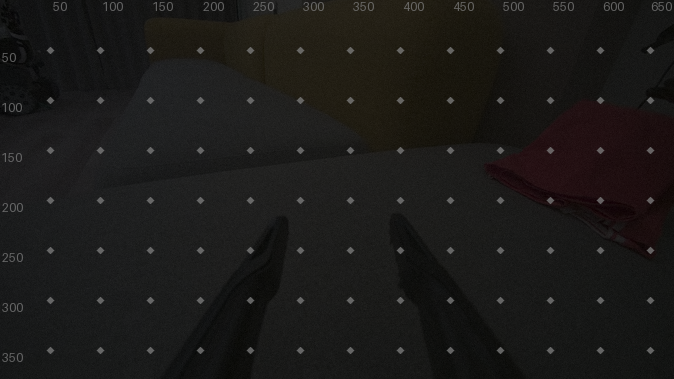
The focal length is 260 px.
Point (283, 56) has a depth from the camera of 113.4 cm.
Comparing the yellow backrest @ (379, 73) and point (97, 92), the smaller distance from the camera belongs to the yellow backrest @ (379, 73).
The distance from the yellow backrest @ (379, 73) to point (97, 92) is 319.3 cm.
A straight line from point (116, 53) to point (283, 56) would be 266.7 cm long.
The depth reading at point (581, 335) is 15.6 cm.
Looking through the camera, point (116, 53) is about 257.2 cm away.
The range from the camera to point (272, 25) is 121.6 cm.
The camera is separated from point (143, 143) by 44.9 cm.
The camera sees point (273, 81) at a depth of 128.7 cm.
